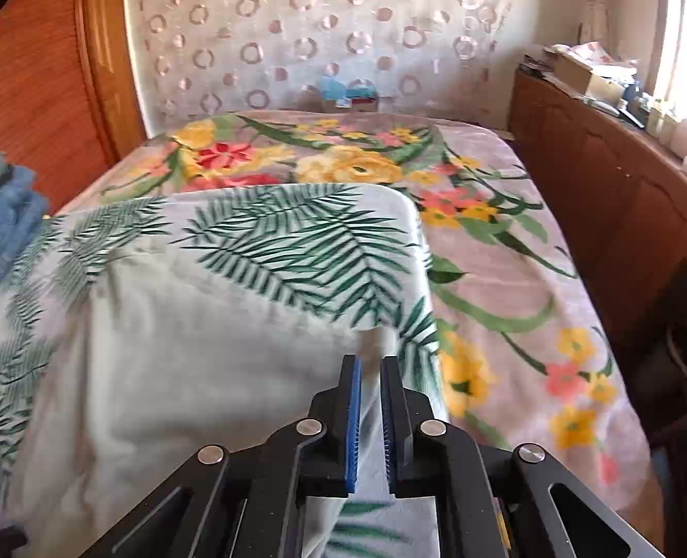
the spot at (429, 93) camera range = 155 centimeters
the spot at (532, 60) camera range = 125 centimeters
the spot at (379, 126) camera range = 110 centimeters
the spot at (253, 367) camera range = 17 centimeters
